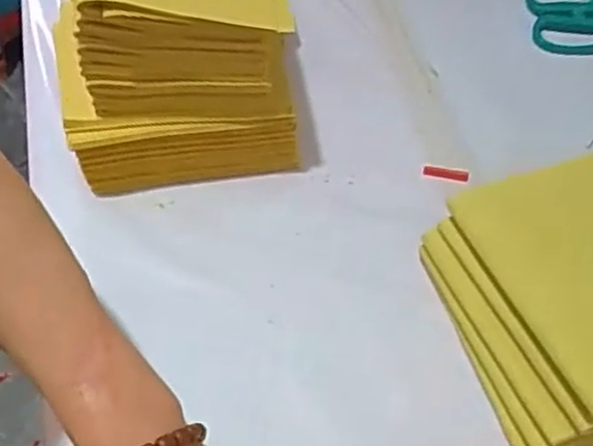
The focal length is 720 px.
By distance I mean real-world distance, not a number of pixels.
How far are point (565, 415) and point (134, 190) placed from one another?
0.32 meters

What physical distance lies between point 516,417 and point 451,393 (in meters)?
0.05

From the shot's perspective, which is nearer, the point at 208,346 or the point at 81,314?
the point at 81,314

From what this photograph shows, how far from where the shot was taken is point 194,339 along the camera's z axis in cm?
49.2

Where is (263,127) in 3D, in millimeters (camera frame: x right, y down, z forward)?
(-24, -65, 513)

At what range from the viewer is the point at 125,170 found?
20.22 inches

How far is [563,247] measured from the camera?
464mm

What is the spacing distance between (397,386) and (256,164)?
0.19 m

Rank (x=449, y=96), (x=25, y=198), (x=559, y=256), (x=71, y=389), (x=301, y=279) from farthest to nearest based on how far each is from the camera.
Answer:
(x=449, y=96) → (x=301, y=279) → (x=559, y=256) → (x=25, y=198) → (x=71, y=389)

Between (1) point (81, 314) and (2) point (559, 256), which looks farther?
(2) point (559, 256)

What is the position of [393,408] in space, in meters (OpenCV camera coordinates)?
(0.064, 0.124, 0.482)

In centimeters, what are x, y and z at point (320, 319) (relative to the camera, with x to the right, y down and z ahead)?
(1.6, 6.8, 50.6)

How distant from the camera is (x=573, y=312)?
43.9cm

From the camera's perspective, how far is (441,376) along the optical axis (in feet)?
1.59

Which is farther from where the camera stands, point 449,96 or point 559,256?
point 449,96

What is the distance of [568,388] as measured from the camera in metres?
0.41

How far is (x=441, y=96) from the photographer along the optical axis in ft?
2.03

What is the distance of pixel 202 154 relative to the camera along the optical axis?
1.706 feet

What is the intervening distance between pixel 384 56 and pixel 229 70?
0.681ft

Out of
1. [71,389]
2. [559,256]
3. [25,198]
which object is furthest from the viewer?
[559,256]

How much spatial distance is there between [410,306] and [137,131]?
0.731 feet

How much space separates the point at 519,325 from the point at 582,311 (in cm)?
3.5

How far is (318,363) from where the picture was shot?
495 mm
